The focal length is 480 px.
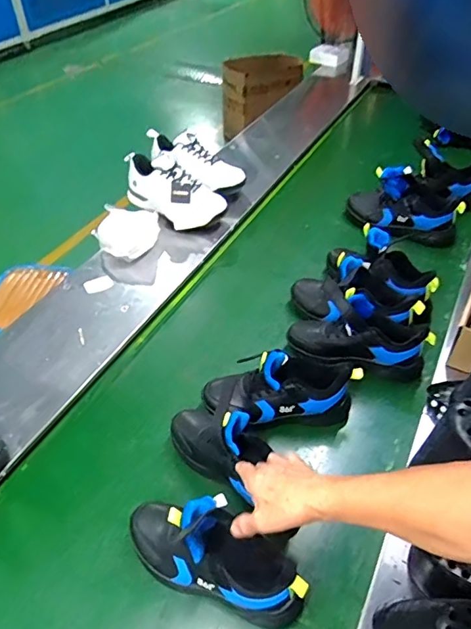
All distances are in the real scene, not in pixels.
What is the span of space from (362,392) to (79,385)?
0.536 m

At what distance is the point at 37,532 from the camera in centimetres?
70.7

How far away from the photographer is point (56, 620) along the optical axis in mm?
602

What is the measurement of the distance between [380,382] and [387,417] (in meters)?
0.072

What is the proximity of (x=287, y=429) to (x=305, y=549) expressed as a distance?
21.8 centimetres

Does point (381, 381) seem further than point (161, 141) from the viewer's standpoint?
No

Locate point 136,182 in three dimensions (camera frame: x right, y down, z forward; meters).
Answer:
(-0.266, -0.349, 1.343)

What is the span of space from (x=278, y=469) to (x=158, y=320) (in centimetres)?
57.4

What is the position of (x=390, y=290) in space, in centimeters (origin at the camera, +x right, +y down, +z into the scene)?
(32.5, -4.7, 101.4)

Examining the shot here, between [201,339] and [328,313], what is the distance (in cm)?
27.2

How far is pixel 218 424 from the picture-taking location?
68.7cm

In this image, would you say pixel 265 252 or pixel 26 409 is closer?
pixel 26 409

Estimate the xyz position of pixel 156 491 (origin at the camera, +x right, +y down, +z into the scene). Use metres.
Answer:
(-0.130, 0.292, 0.764)

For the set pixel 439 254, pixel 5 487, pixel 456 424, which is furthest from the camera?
pixel 439 254

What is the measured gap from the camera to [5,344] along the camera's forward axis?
0.997 meters

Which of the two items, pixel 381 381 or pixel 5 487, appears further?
pixel 381 381

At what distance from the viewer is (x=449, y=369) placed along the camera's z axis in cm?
88.4

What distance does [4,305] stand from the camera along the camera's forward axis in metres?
1.526

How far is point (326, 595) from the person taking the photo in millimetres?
629

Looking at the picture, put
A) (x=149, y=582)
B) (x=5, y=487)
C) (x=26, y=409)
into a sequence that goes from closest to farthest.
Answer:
(x=149, y=582) → (x=5, y=487) → (x=26, y=409)

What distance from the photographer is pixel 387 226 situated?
130.7 cm

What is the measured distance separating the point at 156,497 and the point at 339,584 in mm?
311

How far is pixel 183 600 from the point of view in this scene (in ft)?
2.026
